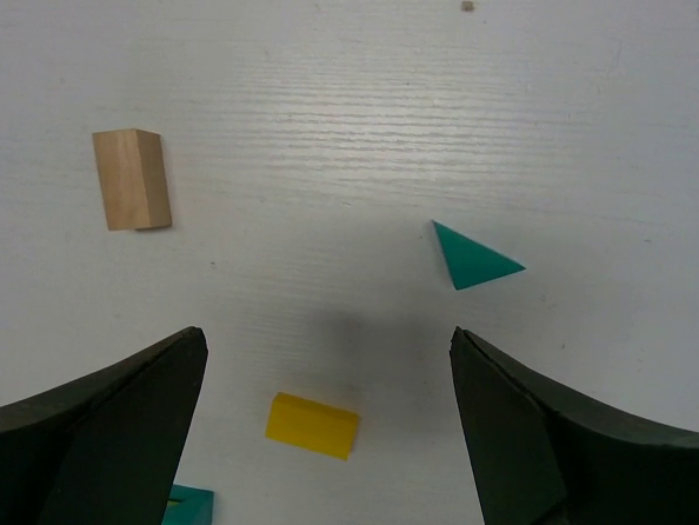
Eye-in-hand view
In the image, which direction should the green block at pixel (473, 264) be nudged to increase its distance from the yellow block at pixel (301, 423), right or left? Right
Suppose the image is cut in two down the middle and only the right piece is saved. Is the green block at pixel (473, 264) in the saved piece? Yes
